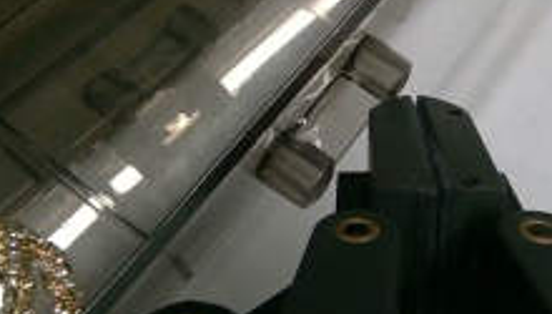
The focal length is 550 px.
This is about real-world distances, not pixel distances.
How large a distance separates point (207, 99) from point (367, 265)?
0.106 m

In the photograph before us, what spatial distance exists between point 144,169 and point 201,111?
2.2 centimetres

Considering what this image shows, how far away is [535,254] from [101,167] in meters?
0.121

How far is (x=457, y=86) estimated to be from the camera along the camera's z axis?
0.161 m

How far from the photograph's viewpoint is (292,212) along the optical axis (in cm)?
14.7

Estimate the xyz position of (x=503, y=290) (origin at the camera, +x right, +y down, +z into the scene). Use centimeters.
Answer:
(2.8, 1.7, 6.6)

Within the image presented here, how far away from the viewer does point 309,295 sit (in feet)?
0.199

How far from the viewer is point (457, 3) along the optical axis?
173mm

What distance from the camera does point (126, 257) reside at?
143 millimetres

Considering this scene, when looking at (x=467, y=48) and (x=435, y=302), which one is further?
(x=467, y=48)

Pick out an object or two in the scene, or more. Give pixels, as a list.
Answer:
- clear bar handle (334, 116)

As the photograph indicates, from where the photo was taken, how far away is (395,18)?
171 mm

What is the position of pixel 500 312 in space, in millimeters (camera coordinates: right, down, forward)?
(29, 20, 68)

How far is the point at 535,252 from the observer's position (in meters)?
0.062

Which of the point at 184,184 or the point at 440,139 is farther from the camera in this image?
the point at 184,184

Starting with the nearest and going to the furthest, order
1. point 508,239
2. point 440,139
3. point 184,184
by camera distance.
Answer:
point 508,239 < point 440,139 < point 184,184

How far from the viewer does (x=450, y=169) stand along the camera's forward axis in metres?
0.077

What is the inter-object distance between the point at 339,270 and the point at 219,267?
8.4 cm
